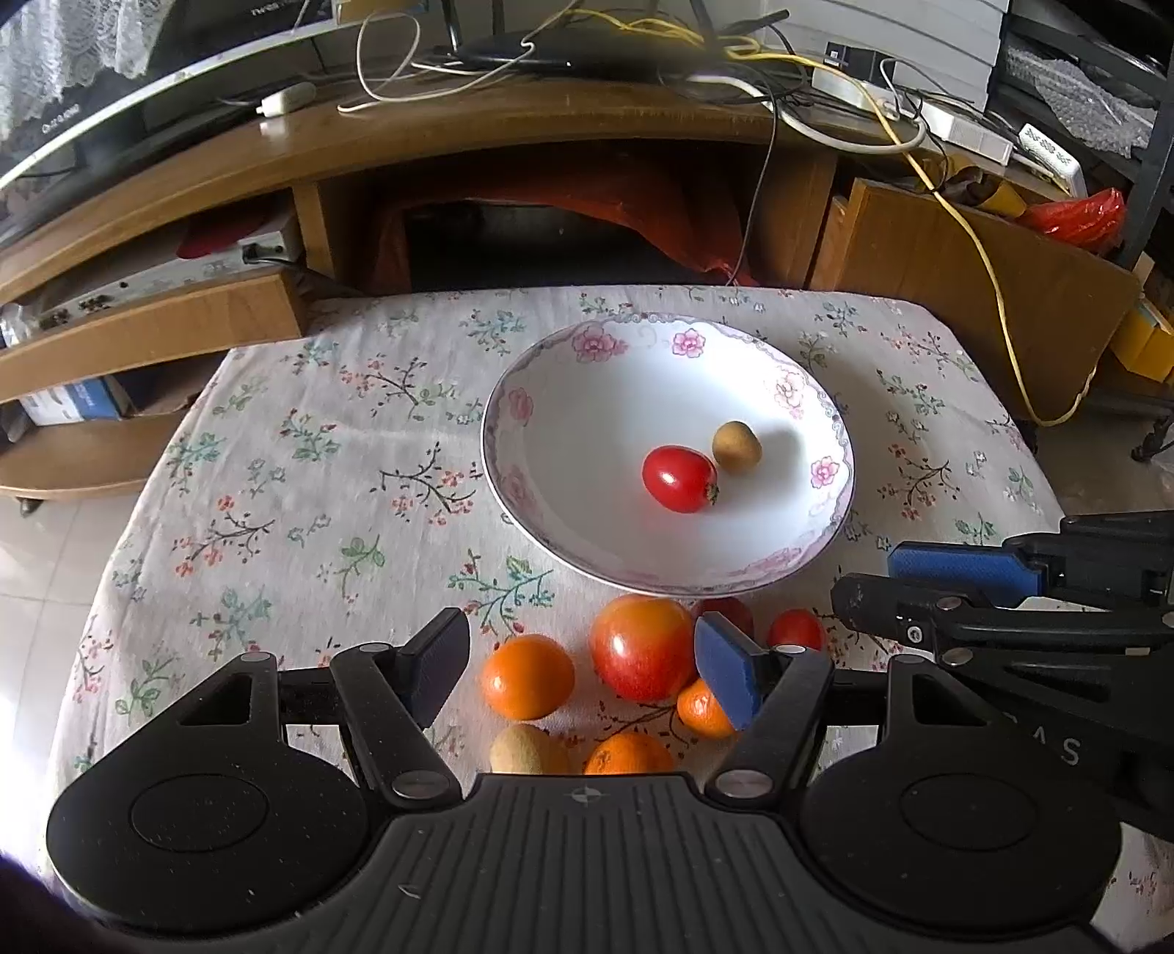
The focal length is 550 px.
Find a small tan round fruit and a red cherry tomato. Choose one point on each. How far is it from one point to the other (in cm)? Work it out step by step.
Small tan round fruit: pixel (736, 445), depth ≈ 26.2 cm
Red cherry tomato: pixel (679, 479), depth ≈ 24.2 cm
Offset in the image plane ≈ 3.7 cm
Depth offset = 26.2 - 24.2 = 2.0 cm
Total distance = sqrt(offset in the image plane^2 + depth offset^2) = sqrt(3.7^2 + 2.0^2) = 4.2 cm
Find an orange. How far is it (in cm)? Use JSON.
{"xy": [527, 676], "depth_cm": 19.0}
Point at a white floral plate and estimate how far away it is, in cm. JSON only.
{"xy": [558, 507], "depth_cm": 25.0}
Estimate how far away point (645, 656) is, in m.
0.188
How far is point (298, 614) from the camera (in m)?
0.223
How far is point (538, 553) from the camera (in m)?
0.254
